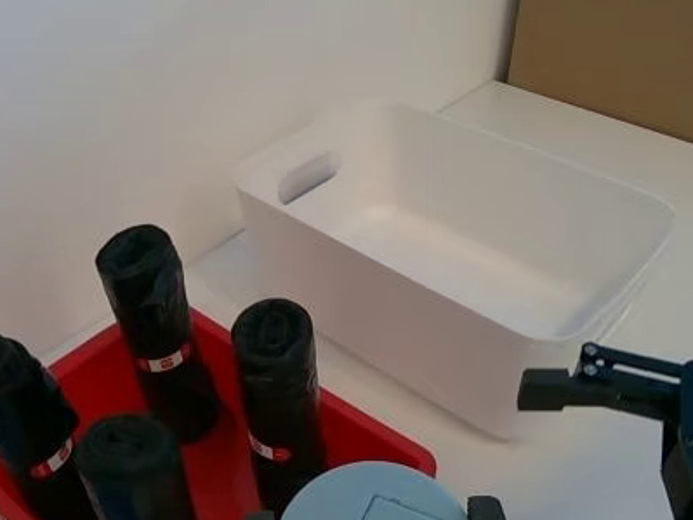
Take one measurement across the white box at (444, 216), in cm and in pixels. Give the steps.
Actual size ≈ 21.8 cm
Edge pixels: (362, 358), (493, 134)
Apparent size = sqrt((493 - 362)^2 + (358 - 134)^2) = 259 px
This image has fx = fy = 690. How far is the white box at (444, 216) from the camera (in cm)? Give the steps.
Depth = focal length * actual size / apparent size = 690 * 21.8 / 259 = 58.1 cm
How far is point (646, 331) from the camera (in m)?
0.560
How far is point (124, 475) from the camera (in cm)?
27.3
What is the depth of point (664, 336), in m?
0.554
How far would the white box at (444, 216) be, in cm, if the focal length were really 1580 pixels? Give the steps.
Depth = focal length * actual size / apparent size = 1580 * 21.8 / 259 = 133.0 cm
